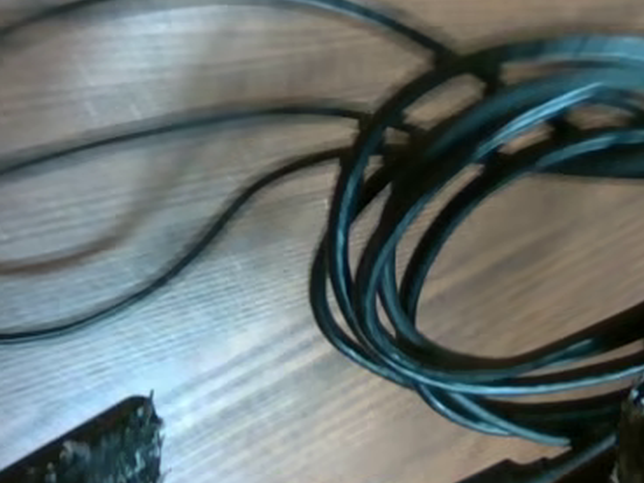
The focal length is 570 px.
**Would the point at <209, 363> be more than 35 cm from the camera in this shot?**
nope

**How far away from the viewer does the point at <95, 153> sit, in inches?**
7.7 in

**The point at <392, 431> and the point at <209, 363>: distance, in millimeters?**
113 mm

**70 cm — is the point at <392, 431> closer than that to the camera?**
yep

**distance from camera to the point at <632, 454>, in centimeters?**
8.6 cm

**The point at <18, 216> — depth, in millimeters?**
193 mm

